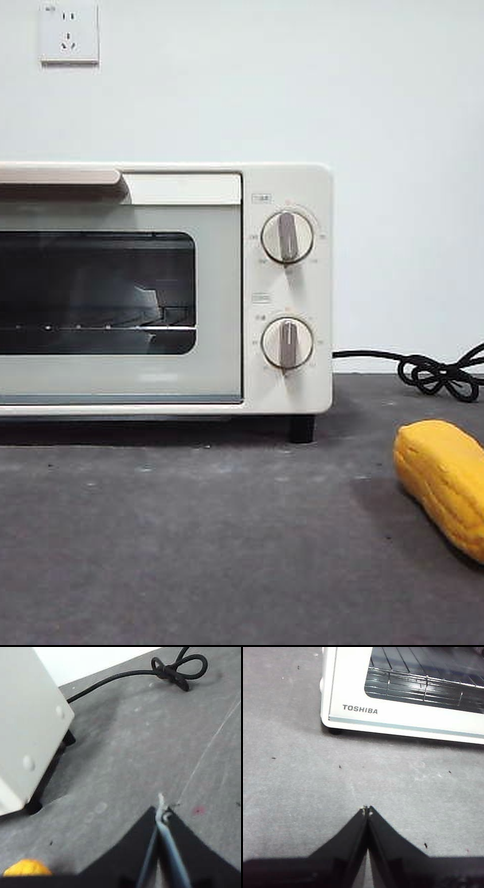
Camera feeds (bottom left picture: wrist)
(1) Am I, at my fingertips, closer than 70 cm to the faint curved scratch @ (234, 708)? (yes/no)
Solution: Yes.
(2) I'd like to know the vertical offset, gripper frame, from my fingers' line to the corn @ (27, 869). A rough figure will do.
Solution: Down: 11 cm.
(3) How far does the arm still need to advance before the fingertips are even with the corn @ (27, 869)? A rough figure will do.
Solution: ~10 cm.
